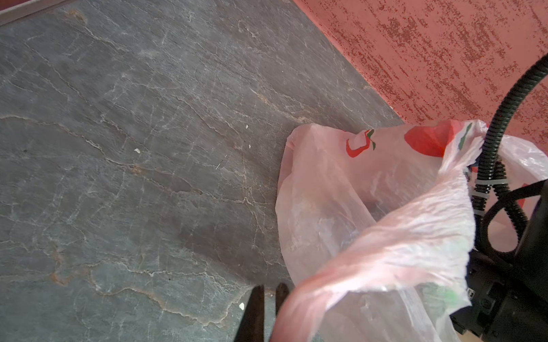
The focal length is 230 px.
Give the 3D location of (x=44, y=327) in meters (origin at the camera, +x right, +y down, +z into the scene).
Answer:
(-0.169, 0.108, 0.168)

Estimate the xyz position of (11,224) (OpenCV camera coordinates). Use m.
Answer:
(-0.204, 0.039, 0.175)

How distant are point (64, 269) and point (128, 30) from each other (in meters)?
0.258

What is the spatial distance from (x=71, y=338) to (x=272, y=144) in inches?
10.96

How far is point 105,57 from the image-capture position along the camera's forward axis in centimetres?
25.5

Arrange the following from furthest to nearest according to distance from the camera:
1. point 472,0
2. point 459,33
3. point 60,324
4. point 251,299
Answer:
point 459,33 → point 472,0 → point 60,324 → point 251,299

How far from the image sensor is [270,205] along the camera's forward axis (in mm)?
309

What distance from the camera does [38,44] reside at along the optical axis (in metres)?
0.223

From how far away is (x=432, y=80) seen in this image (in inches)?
22.14

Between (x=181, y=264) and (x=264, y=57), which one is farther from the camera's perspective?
(x=264, y=57)

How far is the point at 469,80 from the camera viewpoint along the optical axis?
1.744ft

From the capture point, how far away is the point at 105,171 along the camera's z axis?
0.221 metres

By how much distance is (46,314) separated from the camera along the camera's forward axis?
0.561ft

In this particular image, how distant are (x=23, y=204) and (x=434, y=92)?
75.3 centimetres

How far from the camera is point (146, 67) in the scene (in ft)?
0.911

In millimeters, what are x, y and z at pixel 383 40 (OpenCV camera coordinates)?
(257, -290, 542)

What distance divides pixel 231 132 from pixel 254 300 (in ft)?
0.837

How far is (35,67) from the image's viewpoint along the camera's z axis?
216 mm

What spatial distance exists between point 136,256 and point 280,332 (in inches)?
7.63

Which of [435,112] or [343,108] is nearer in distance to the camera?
[343,108]

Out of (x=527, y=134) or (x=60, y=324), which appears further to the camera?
(x=527, y=134)

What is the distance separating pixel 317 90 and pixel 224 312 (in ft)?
1.263

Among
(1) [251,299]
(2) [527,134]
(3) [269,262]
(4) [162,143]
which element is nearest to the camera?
(1) [251,299]
